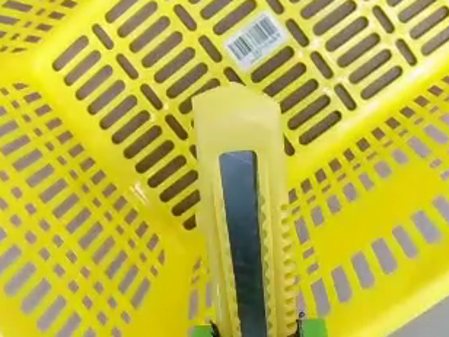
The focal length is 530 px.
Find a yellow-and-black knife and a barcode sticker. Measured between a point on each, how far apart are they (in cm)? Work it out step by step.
Yellow-and-black knife: pixel (244, 221), depth ~ 12.7 cm
Barcode sticker: pixel (261, 35), depth ~ 34.5 cm
Difference in the image plane ~ 11.5 cm
Depth difference = 34.5 - 12.7 = 21.8 cm
Straight-line distance = sqrt(difference in the image plane**2 + depth difference**2) = sqrt(11.5**2 + 21.8**2) = 24.6 cm
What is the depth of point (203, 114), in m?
0.122
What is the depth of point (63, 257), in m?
0.290
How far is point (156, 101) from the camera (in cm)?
36.9
